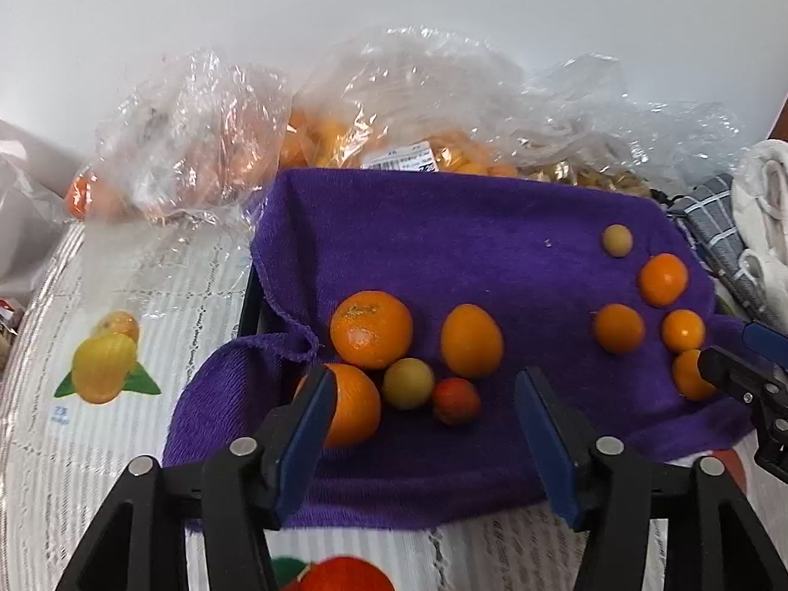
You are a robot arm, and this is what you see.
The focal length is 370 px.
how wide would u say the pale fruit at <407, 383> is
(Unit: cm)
That'd be about 2.4 cm.
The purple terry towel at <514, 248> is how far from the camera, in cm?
Its depth is about 27.1 cm.
